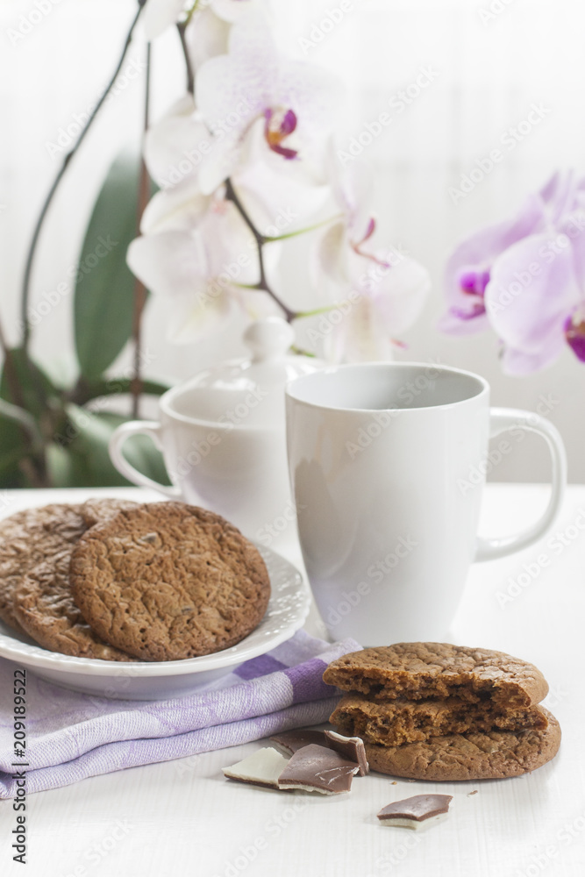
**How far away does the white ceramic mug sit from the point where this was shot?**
52.6 cm

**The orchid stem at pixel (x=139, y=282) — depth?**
88.6 cm

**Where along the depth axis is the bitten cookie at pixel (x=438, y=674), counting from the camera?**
47.3 cm

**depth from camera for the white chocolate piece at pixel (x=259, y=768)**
46.9 cm

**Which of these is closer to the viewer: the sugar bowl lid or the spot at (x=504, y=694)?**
The spot at (x=504, y=694)

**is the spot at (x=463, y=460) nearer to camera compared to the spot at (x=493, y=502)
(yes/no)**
Yes

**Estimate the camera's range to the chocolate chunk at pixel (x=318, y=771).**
46.1 cm

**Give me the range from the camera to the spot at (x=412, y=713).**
47.1 cm

